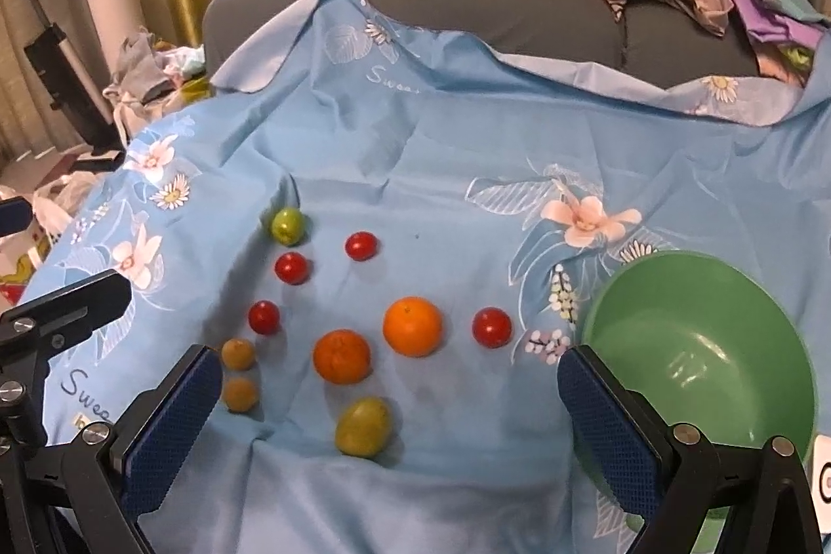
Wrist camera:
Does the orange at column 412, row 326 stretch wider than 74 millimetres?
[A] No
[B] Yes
[A]
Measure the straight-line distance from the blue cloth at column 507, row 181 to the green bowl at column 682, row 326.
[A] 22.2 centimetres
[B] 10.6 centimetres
[A]
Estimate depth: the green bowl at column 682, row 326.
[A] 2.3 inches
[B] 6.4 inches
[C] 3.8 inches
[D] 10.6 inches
[D]
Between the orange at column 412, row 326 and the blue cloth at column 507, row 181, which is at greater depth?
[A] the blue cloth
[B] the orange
[A]
